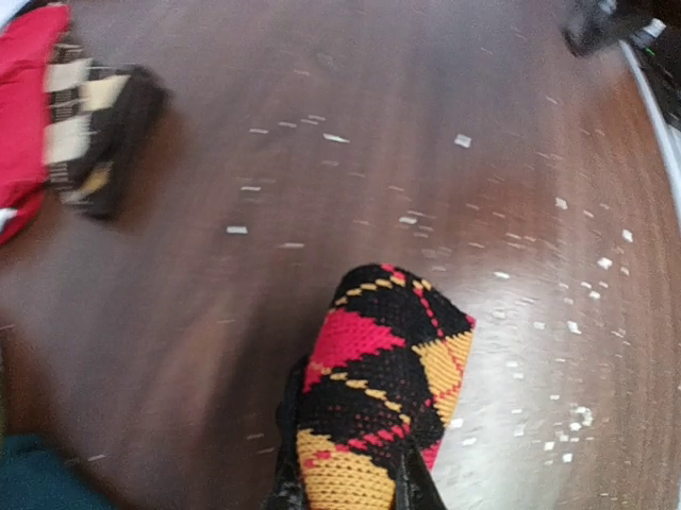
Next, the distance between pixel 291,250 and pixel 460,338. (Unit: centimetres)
7.9 cm

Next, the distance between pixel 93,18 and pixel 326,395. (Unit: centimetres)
35.8 cm

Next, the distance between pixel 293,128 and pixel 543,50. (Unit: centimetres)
22.3 cm

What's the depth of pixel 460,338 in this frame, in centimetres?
10.3 cm

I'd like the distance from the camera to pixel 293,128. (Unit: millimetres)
172 mm

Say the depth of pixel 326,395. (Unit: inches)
3.0 in

